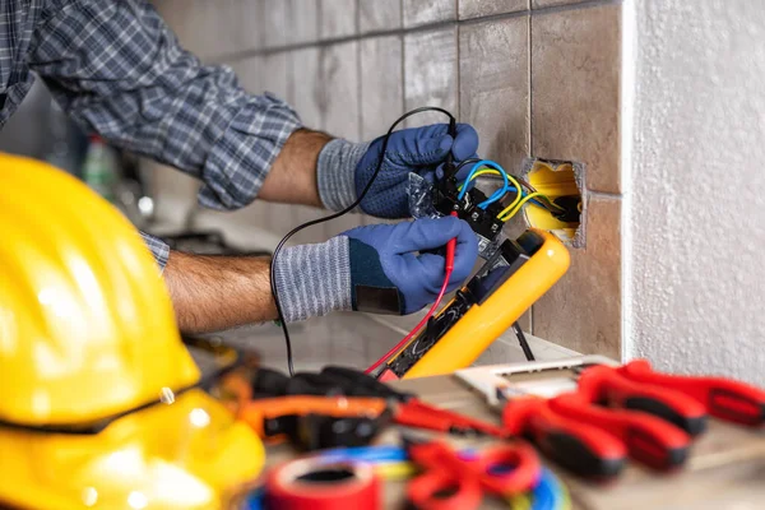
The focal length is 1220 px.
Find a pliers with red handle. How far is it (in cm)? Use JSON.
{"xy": [594, 434], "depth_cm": 78.0}
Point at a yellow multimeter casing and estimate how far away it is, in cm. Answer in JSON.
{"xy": [494, 310], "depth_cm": 103.1}
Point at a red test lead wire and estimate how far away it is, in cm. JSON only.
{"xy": [430, 311], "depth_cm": 108.8}
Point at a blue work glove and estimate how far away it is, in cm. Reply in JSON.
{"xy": [375, 268], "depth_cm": 112.4}
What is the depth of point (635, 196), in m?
1.076
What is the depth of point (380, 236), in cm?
112.5
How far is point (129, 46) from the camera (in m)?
1.510
